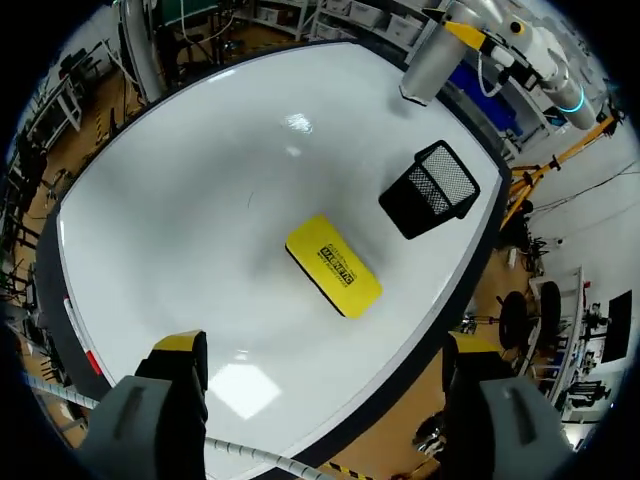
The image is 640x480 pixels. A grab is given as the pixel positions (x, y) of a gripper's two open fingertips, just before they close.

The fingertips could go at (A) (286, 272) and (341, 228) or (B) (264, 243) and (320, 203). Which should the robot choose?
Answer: A

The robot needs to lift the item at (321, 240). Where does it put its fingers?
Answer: [[305, 290], [354, 249]]

